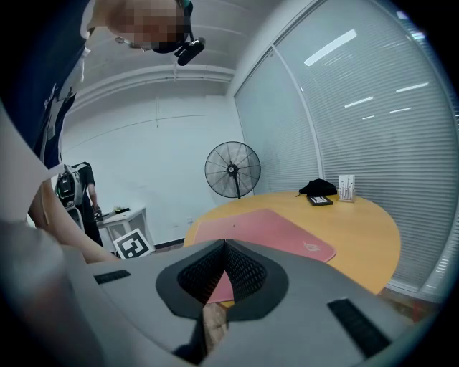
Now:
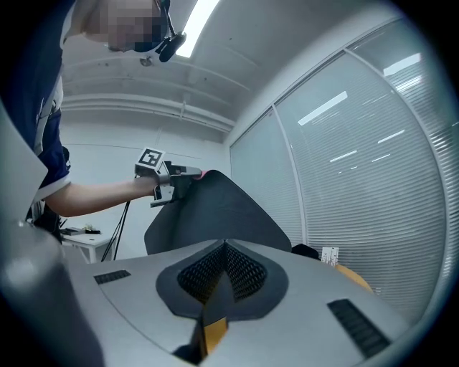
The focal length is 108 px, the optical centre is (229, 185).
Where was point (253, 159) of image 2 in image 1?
[261, 104]
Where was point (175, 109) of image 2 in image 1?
[167, 72]
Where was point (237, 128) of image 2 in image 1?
[238, 76]
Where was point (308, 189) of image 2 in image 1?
[320, 126]
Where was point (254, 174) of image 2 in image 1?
[264, 119]
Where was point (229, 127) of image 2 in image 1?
[229, 77]
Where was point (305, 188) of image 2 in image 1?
[317, 125]
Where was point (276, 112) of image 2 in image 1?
[277, 52]
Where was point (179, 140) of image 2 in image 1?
[180, 102]
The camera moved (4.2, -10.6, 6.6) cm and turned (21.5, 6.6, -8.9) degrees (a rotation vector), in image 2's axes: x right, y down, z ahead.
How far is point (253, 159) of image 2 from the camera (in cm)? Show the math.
In image 1: (261, 104)
Lens distortion: too large to triangulate
Depth ~ 135.5 cm
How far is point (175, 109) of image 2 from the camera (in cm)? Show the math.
In image 1: (167, 72)
Lens distortion: too large to triangulate
Depth ~ 139.6 cm
